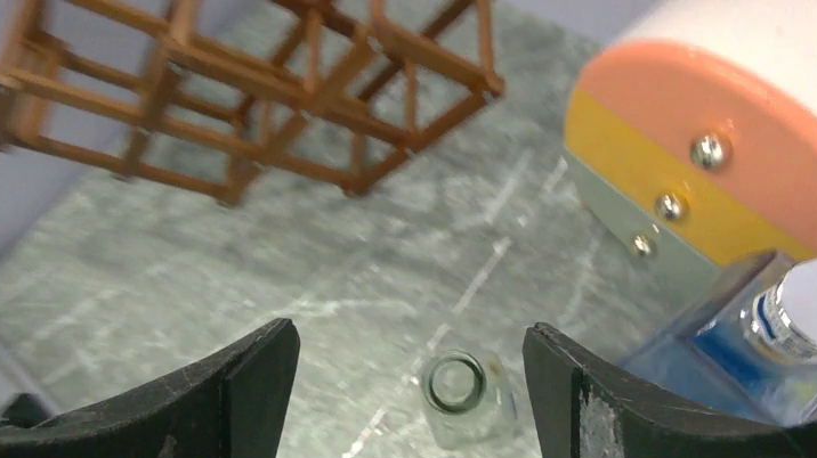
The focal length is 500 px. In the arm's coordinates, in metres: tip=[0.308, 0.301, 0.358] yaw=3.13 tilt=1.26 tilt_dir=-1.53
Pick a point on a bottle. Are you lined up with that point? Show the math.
Bottle: pixel (781, 330)
Spot straight below the gripper: (444, 383)
Error right in the picture ≈ 0.125 m
Error up in the picture ≈ 0.007 m
Picture right, in the arm's axes = (cos(yaw), sin(yaw)) = (cos(3.13), sin(3.13)) = (-1.000, 0.012)
Picture up, in the arm's axes = (-sin(yaw), cos(yaw)) = (-0.012, -1.000)
Move = error right · picture right + error up · picture up = 0.125 · (-1.000, 0.012) + 0.007 · (-0.012, -1.000) = (-0.125, -0.005) m
Target = tip + move = (0.308, 0.301) + (-0.125, -0.005) = (0.183, 0.296) m
Length of the move = √((-0.125)² + (-0.005)²) = 0.125 m
Lined up (within 0.02 m)? 0.125 ≥ 0.02, so no
